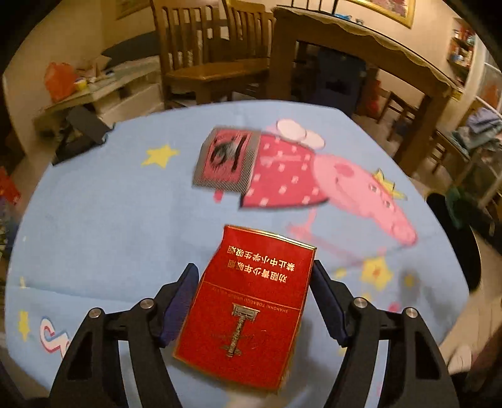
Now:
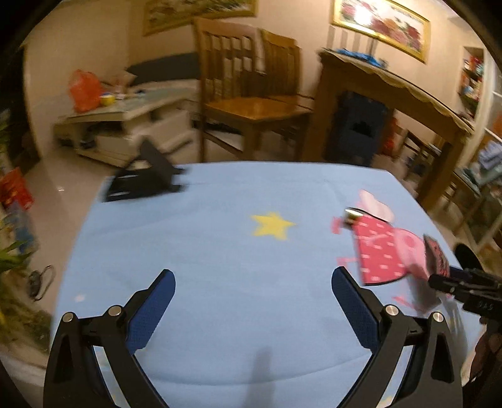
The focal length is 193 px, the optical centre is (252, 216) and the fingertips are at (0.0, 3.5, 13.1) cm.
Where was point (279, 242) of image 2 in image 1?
[160, 169]
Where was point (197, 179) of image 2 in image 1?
[120, 132]
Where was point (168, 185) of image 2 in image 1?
[96, 141]
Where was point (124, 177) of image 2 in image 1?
[67, 143]
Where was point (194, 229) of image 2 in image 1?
[102, 169]
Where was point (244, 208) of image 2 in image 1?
[145, 145]
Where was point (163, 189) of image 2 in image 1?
[93, 145]
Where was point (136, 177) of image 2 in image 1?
[76, 141]
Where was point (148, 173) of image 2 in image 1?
[82, 135]
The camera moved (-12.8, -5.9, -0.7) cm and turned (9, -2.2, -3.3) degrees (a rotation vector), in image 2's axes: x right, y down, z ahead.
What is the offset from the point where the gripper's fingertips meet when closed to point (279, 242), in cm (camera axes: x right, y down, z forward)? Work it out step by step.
In image 1: (160, 169)
Lens distortion: too large to triangulate
Depth by eye ~ 21.8 cm
Right of the camera = (x - centre x) * depth / focal length = (279 - 252) * 21.8 / 193 = 3.0 cm
Down from the camera = (y - centre y) * depth / focal length = (242 - 216) * 21.8 / 193 = 2.9 cm
From the fingertips = (right, down, depth) - fingertips = (3.0, 2.9, 21.8) - (0.0, 3.5, 13.1) = (3.0, -0.6, 8.7) cm
Between the fingers? no
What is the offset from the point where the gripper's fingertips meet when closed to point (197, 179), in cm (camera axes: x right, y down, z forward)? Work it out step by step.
In image 1: (120, 132)
Lens distortion: too large to triangulate
Depth by eye ~ 28.9 cm
Right of the camera ~ -8.6 cm
Down from the camera ~ -5.7 cm
From the fingertips = (right, down, depth) - fingertips = (-8.6, -5.7, 28.9) - (0.0, 3.5, 13.1) = (-8.6, -9.2, 15.8) cm
Between the fingers? no
